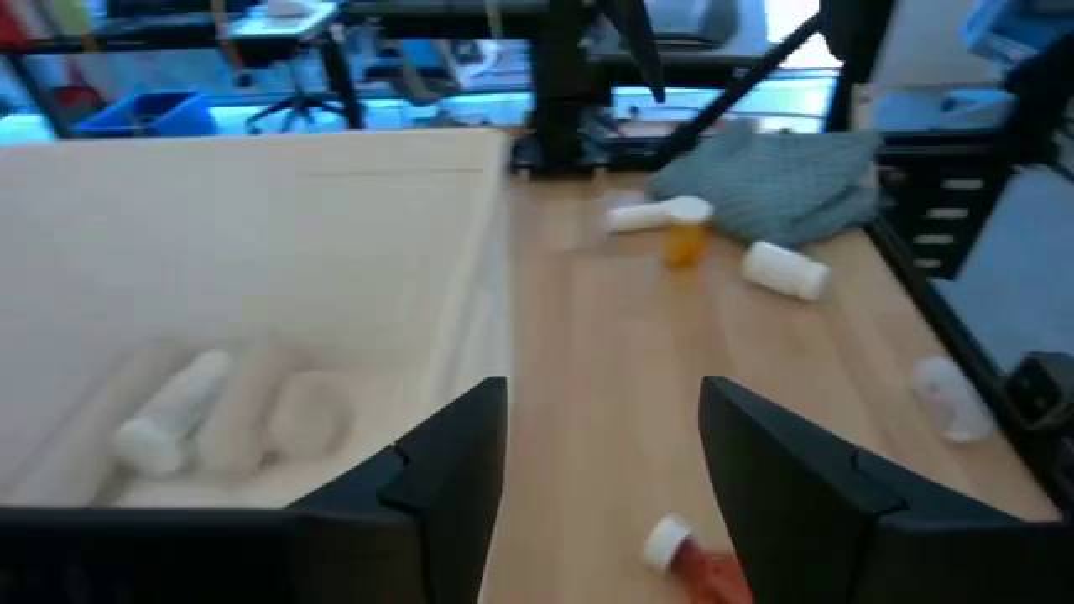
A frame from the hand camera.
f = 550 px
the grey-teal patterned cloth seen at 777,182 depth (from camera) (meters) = 0.625
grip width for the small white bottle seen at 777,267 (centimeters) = 4.1
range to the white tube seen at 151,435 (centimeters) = 39.0
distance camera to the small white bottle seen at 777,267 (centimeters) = 53.2
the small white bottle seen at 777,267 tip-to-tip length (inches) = 3.0
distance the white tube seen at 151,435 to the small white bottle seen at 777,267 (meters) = 0.550
